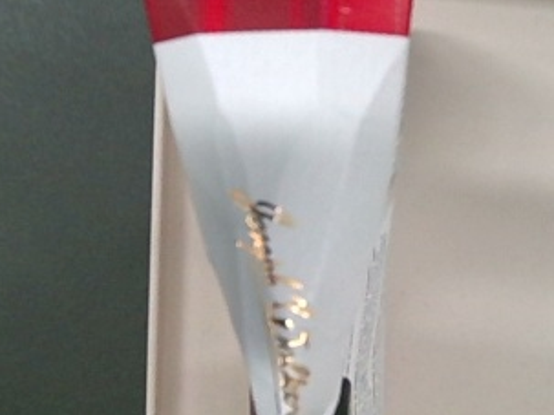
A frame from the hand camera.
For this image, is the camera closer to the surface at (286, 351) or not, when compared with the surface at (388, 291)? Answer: yes
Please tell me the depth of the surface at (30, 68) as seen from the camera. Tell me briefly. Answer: It's about 24.6 centimeters away.
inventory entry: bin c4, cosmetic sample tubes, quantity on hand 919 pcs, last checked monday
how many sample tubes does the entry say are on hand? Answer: 919 pcs
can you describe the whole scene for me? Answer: a close, slightly blurry view shows a pale faceted object that tapers downward, with gold cursive writing on it and a shiny red section at the top. it's in front of a beige surface, and there's a plain dark grey-green area on the left.
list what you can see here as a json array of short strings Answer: ["pale tapered object with gold script", "shiny red part", "beige surface", "dark grey-green area"]
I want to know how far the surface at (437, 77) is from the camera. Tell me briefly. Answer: Roughly 24.7 centimeters from the viewpoint.
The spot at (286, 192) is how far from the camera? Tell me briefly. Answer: It's roughly 10.8 centimeters from the lens.
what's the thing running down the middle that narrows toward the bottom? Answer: a pale, faceted, tapered object
